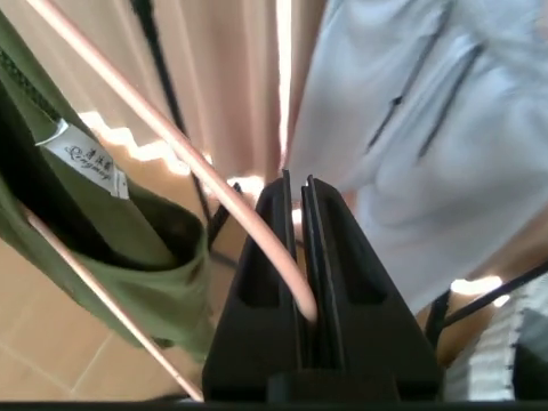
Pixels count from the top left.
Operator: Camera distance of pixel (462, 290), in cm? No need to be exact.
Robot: 114
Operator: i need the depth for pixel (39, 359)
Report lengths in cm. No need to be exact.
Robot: 107
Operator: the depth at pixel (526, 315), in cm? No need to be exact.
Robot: 82
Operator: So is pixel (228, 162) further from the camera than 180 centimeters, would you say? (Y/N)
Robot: N
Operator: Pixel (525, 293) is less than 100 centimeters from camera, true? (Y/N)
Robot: Y
